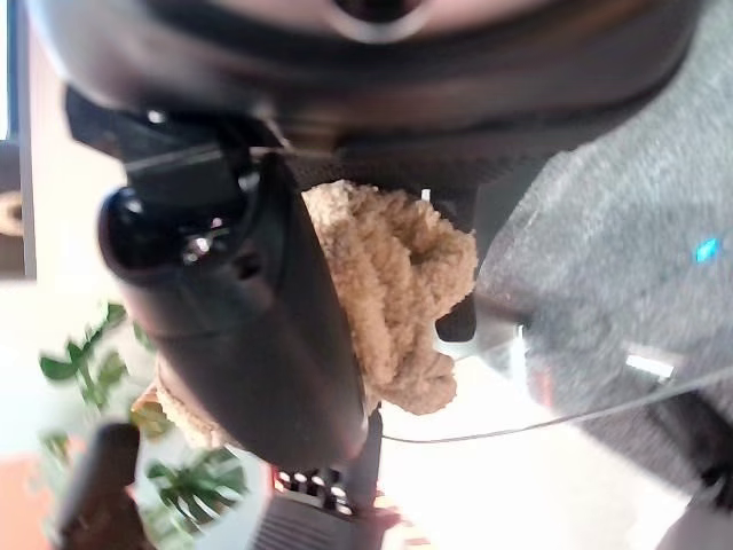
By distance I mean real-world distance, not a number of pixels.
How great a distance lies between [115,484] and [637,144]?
2.253ft

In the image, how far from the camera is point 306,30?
0.133 feet

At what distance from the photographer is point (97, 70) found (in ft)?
0.152

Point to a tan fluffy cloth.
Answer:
(395, 292)

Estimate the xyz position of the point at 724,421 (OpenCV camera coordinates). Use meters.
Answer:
(0.479, 0.181, 0.454)

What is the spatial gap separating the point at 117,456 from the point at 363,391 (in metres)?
0.152

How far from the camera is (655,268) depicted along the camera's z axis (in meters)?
0.503

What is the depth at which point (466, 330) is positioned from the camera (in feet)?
0.536

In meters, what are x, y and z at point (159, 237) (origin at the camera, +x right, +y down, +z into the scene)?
(-0.037, -0.009, 0.062)

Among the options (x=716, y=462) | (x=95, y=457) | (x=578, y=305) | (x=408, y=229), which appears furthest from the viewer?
(x=578, y=305)

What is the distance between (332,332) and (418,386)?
0.129ft

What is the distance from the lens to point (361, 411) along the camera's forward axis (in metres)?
0.099

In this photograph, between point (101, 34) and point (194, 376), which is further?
point (194, 376)

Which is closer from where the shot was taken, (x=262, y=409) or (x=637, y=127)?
(x=262, y=409)

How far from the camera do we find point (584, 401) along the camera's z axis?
589 mm

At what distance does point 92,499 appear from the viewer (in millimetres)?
157

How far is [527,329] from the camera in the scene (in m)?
0.666

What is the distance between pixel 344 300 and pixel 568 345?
62.9 centimetres
